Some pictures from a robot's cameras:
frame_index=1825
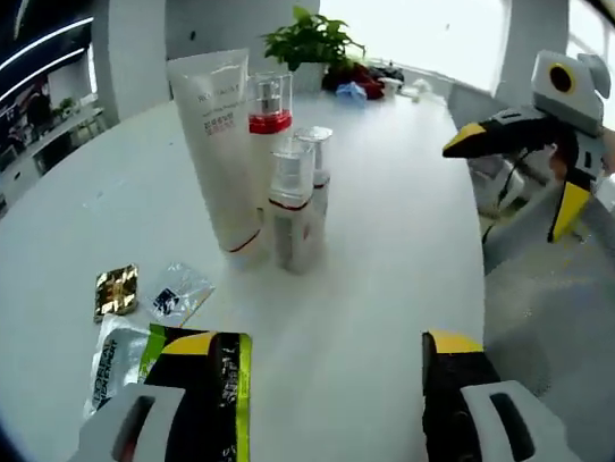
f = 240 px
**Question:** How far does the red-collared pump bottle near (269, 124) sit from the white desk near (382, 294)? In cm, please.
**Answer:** 17.8 cm

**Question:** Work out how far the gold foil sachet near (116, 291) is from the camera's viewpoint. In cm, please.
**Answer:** 18.9 cm

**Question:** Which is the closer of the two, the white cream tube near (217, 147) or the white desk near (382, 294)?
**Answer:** the white cream tube

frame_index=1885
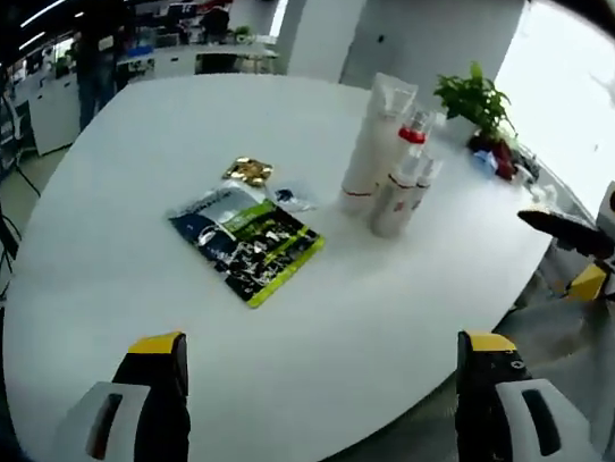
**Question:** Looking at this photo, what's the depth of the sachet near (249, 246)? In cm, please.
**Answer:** 24.7 cm

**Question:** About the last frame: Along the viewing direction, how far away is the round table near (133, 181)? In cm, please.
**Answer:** 27.8 cm

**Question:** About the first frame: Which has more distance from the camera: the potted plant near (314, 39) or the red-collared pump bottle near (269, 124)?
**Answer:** the potted plant

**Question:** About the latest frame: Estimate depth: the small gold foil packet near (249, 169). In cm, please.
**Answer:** 34.8 cm

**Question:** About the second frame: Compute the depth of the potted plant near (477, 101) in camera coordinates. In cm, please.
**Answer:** 70.2 cm

